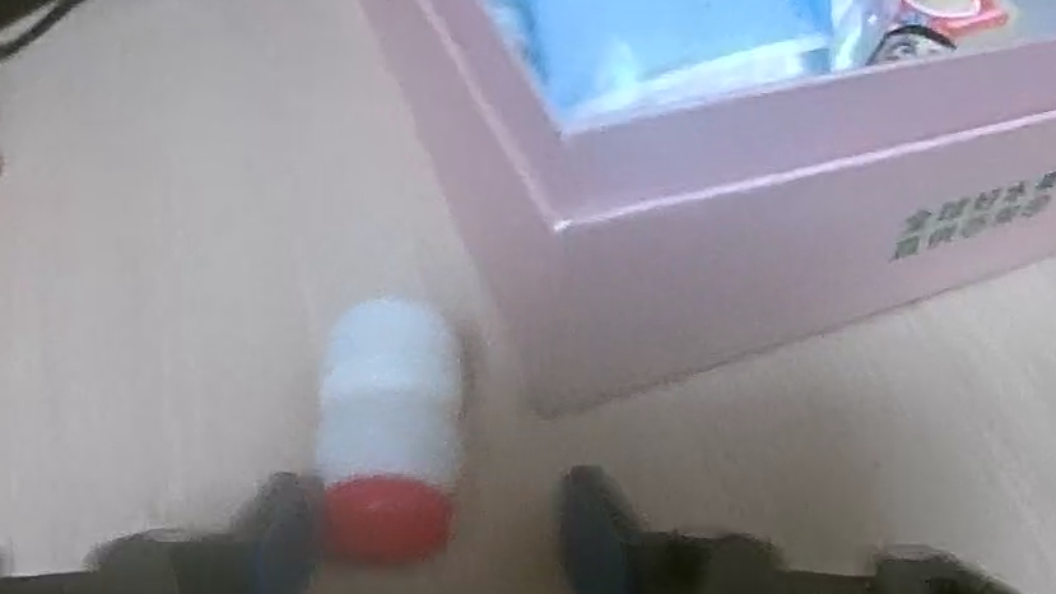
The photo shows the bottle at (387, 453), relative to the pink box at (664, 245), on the left.
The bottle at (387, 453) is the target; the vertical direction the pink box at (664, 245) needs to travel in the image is down.
